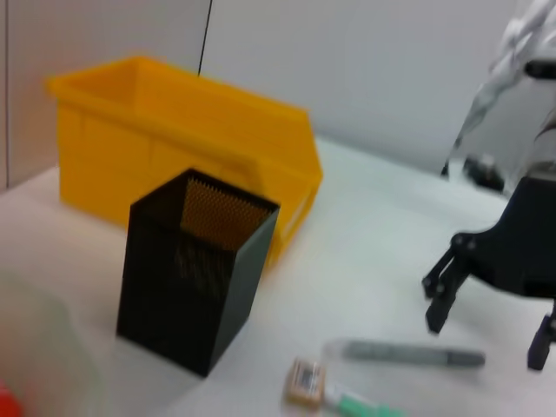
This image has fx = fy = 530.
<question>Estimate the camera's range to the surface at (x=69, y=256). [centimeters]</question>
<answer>It's about 43.1 cm away.</answer>
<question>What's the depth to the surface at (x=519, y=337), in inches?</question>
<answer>Close to 18.7 in.</answer>
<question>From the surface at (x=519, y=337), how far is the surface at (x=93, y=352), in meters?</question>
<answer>Close to 0.360 m.</answer>
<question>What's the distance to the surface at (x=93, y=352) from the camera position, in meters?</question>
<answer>I'd estimate 0.354 m.</answer>
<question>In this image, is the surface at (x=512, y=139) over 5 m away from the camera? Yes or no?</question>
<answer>no</answer>
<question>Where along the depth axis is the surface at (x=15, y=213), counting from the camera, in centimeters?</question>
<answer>The depth is 46.2 cm.</answer>
